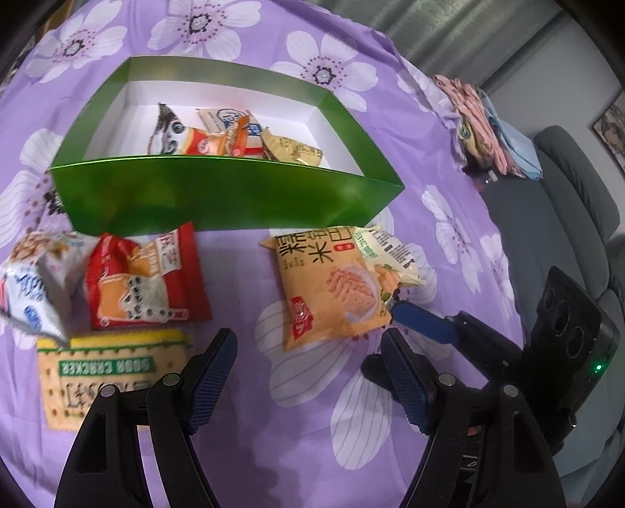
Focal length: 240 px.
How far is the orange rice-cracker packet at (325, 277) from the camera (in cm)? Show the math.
Actual size ≈ 7.8 cm
Endpoints: (314, 230), (339, 337)
Size in the image = √((339 - 314)² + (337 - 230)²) = 110 px
Distance from the camera = focal length · actual size / size in the image = 240 · 7.8 / 110 = 17.0 cm
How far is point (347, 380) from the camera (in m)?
0.160
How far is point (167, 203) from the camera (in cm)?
12.4
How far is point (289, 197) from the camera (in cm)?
16.4
